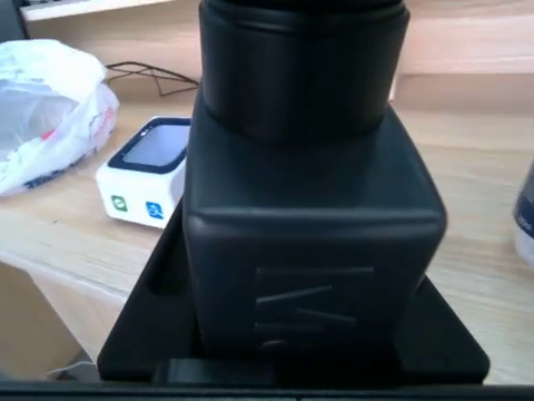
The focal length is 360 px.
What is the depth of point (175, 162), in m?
0.33
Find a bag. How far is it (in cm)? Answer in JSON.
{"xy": [3, 111], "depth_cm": 61.3}
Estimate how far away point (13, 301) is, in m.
1.14
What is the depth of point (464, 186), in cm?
33.0
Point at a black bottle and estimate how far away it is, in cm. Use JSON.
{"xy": [315, 218], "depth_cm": 5.2}
